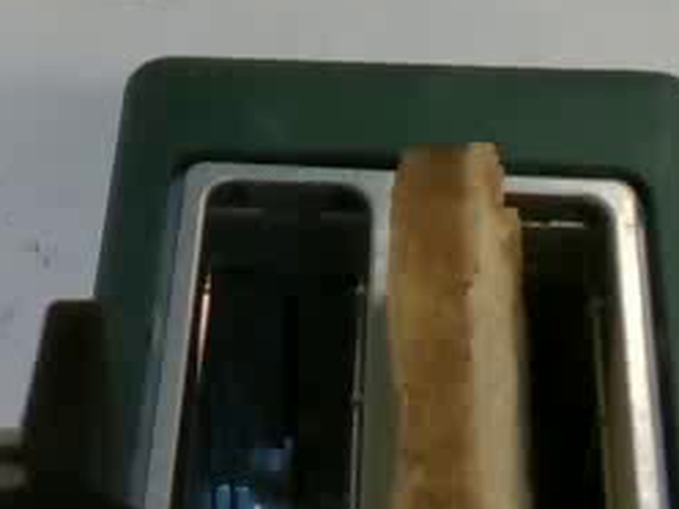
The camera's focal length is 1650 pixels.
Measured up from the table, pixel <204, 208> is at 15.7 cm.
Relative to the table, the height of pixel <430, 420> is 20.8 cm.
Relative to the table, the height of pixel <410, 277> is 21.1 cm.
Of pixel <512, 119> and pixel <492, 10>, pixel <492, 10> is lower.
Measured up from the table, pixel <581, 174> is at 15.8 cm.
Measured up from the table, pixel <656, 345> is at 15.7 cm.
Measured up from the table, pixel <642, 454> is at 16.0 cm.
